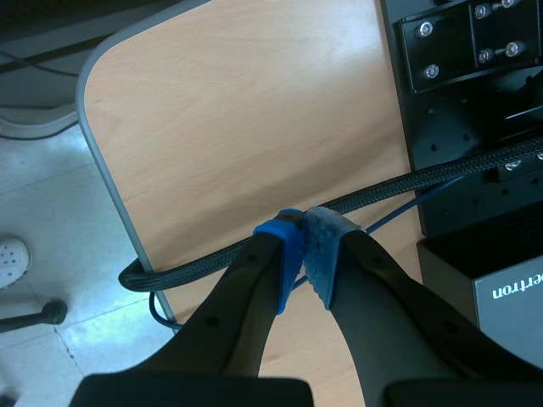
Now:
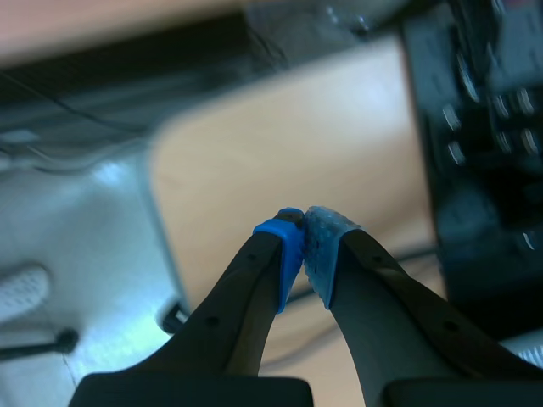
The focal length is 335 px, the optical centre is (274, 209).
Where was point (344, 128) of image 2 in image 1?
[303, 45]
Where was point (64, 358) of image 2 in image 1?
[55, 327]
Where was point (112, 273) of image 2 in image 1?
[93, 241]
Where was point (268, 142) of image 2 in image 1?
[216, 66]
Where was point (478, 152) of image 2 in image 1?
[456, 66]
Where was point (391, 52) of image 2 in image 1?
out of view
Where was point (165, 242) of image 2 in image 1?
[109, 188]
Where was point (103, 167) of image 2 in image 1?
[70, 130]
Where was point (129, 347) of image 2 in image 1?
[119, 313]
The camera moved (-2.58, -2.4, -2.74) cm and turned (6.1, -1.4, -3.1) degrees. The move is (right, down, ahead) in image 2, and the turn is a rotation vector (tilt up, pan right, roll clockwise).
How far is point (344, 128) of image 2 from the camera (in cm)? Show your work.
In image 1: (303, 45)
Lens distortion: small
Corrected for the turn = (303, 45) rotated by (-6.1, 1.4, 3.1) degrees = (317, 89)
Parallax in y = 89 − 128 = -39 px
Pixels from centre = 89 − 209 = -120 px
Depth = (focal length × move down − pixels from centre × move ahead) / parallax = (335 × (-2.4) − (-120) × (-2.74)) / (-39) = (-804 − 328.8) / (-39) = -1132.8 / (-39) = 29.0 cm
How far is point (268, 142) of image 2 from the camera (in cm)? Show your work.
In image 1: (216, 66)
Lens distortion: small
Corrected for the turn = (216, 66) rotated by (-6.1, 1.4, 3.1) degrees = (233, 104)
Parallax in y = 104 − 142 = -38 px
Pixels from centre = 104 − 209 = -105 px
Depth = (focal length × move down − pixels from centre × move ahead) / parallax = (335 × (-2.4) − (-105) × (-2.74)) / (-38) = (-804 − 287.7) / (-38) = -1091.7 / (-38) = 28.7 cm
